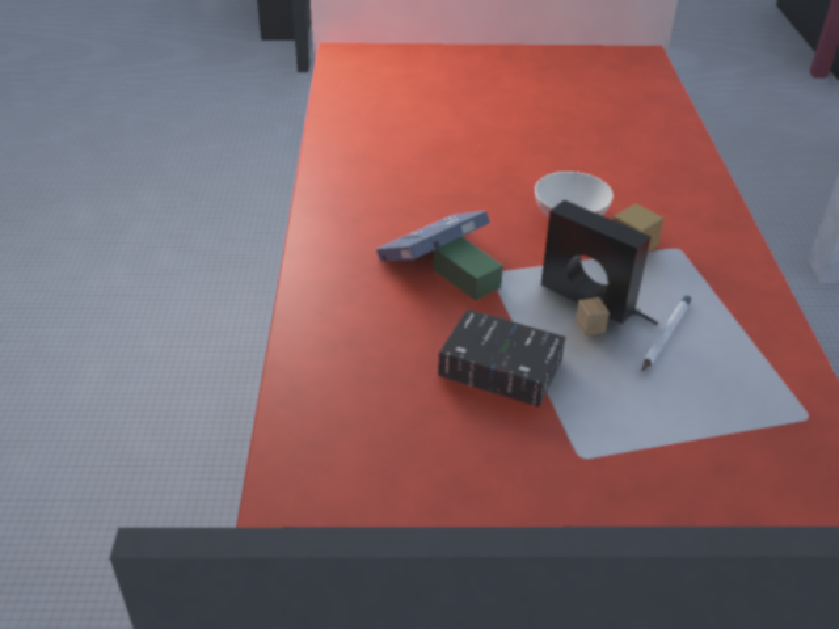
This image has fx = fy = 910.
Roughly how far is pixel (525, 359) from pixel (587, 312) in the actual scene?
11.0 centimeters.
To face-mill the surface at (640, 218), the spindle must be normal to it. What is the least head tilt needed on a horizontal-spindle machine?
90 degrees.
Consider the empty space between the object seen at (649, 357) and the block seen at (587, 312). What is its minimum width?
5.3 centimeters.
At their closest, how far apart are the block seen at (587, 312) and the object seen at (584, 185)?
15.1 centimeters.
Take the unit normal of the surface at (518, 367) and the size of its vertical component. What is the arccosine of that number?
1 degree.
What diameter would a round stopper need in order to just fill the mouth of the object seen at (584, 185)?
9.5 centimeters.
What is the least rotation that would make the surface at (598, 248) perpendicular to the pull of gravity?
90 degrees.
